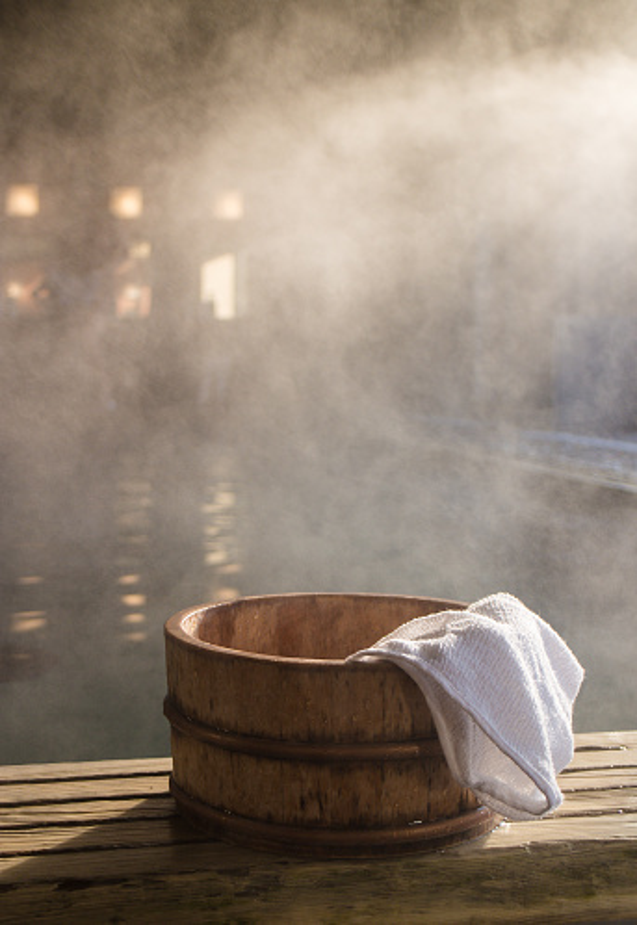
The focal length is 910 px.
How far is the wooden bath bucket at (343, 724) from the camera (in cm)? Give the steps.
Opposite edges: (181, 810), (488, 810)
Physical size ≈ 24.9 cm
Size in pixels = 488 − 181 = 307 px
Distance = focal length × physical size / size in pixels = 910 × 24.9 / 307 = 73.8 cm
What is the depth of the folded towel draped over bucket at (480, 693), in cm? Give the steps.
Opposite edges: (401, 625), (561, 803)
Physical size ≈ 19.1 cm
Size in pixels = √((561 − 401)² + (803 − 625)²) = 239 px
Distance = focal length × physical size / size in pixels = 910 × 19.1 / 239 = 72.7 cm
